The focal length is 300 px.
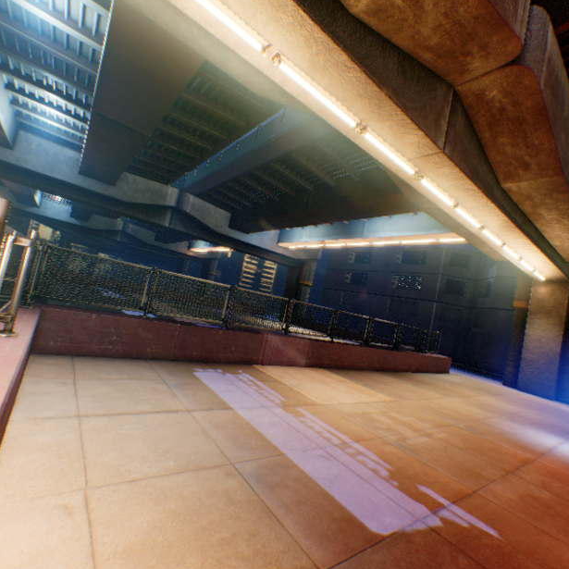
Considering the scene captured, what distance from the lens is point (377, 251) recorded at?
39011 mm

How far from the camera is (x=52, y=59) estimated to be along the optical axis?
11125 millimetres

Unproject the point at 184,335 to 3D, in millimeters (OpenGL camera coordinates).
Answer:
(-2588, -1309, -7609)

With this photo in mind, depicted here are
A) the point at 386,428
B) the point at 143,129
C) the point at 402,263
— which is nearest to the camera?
the point at 386,428

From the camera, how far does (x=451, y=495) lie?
3896 millimetres

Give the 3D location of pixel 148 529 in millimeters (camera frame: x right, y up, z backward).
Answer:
(-1090, -1957, -2359)

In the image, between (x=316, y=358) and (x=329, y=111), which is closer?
(x=329, y=111)

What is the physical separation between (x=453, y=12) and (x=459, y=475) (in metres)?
7.29

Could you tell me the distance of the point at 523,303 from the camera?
17123 millimetres

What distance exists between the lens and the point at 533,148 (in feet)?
24.9

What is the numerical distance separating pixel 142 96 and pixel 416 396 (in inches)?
514

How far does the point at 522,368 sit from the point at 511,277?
14.2 meters

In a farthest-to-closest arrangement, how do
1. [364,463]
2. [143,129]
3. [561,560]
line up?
[143,129]
[364,463]
[561,560]

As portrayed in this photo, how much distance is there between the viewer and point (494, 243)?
12.4 metres

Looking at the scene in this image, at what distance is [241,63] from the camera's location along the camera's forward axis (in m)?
6.29

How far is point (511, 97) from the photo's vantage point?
6.72 m

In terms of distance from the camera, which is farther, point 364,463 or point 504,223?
point 504,223

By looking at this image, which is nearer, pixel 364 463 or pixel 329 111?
pixel 364 463

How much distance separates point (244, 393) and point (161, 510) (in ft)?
11.7

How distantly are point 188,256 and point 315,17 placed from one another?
5035 cm

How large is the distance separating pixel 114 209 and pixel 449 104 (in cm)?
2241

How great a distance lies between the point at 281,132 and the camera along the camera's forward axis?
15053 mm

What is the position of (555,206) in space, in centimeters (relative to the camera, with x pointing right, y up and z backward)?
(869, 250, -963)
